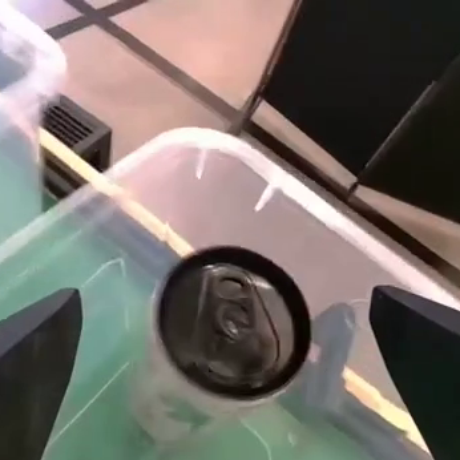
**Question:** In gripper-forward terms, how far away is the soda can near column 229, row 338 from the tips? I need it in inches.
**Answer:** 1.3 inches.

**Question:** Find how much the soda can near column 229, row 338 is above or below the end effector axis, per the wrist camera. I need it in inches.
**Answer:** Down 1.2 inches.

